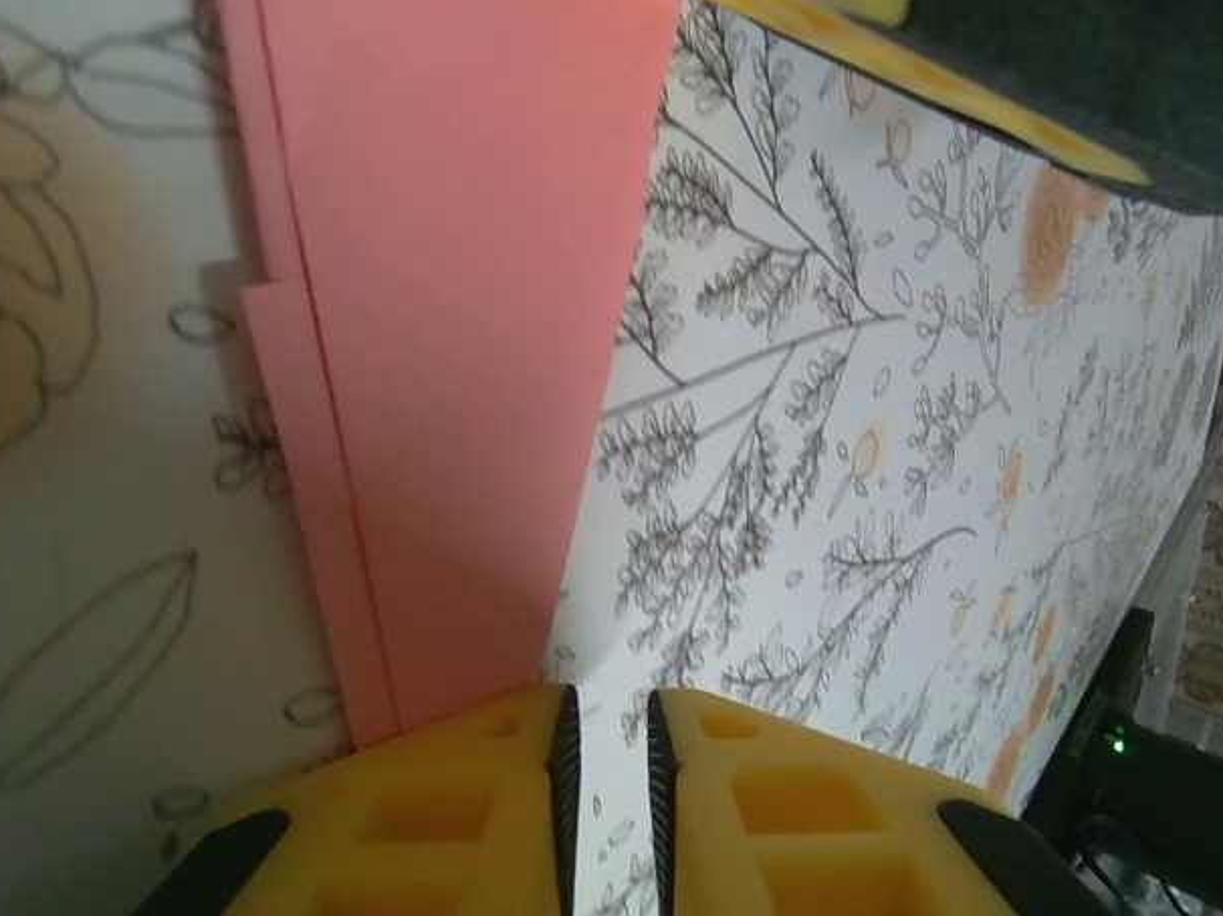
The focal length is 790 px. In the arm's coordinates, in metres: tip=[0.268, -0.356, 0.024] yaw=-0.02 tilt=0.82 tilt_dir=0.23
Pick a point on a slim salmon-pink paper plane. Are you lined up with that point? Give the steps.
Slim salmon-pink paper plane: pixel (445, 105)
Where the gripper would land if it went straight down: (566, 696)
Gap right in the picture ≈ -0.015 m
Gap up in the picture ≈ 0.068 m
Picture right, in the arm's axes = (cos(yaw), sin(yaw)) = (cos(-0.02), sin(-0.02)) = (1.000, -0.020)
Picture up, in the arm's axes = (-sin(yaw), cos(yaw)) = (0.020, 1.000)
Move = gap right × picture right + gap up × picture up = -0.015 × (1.000, -0.020) + 0.068 × (0.020, 1.000) = (-0.014, 0.068) m
New position = tip + move = (0.268, -0.356) + (-0.014, 0.068) = (0.254, -0.288) m
Distance to move = √((-0.014)² + 0.068²) = 0.069 m
Lined up (within 0.02 m)? 0.069 ≥ 0.02, so no
